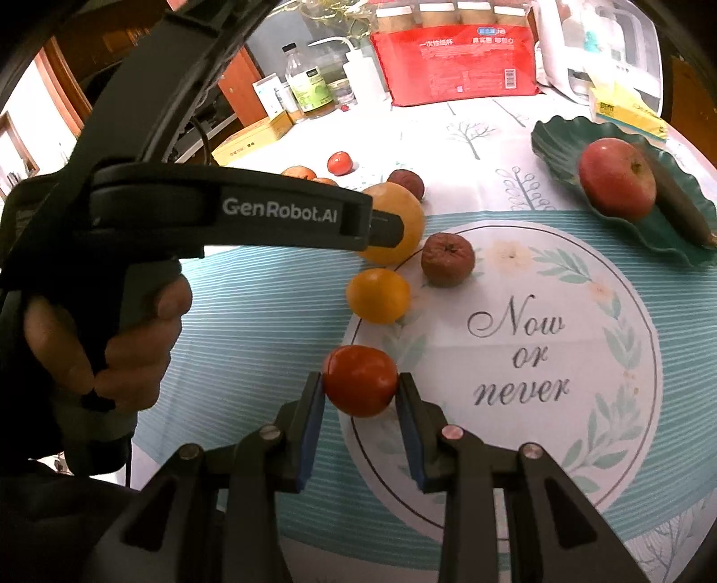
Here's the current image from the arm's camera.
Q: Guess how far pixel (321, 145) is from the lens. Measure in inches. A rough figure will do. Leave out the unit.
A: 14
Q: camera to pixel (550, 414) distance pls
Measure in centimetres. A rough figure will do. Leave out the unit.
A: 10
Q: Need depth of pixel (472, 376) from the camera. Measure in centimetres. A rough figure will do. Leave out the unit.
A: 13
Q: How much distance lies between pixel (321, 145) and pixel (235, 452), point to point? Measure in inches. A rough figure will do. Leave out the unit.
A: 17
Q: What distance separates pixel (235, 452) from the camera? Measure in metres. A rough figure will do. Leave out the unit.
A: 0.06
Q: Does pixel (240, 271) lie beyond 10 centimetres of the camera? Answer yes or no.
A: Yes.
